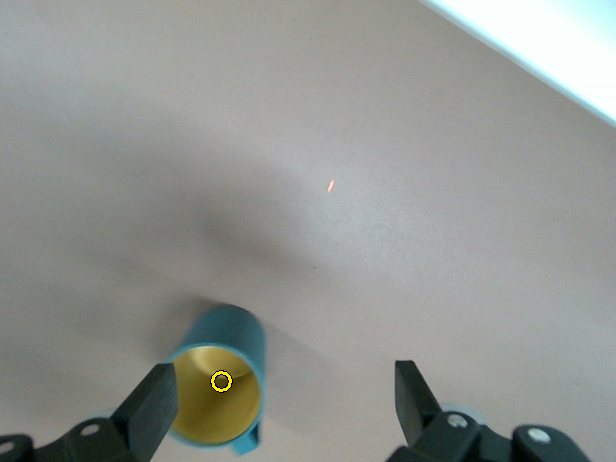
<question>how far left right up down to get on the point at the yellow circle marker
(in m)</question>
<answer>left: 0.072 m; down: 0.103 m</answer>
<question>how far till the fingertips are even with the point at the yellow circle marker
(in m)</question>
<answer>0.179 m</answer>
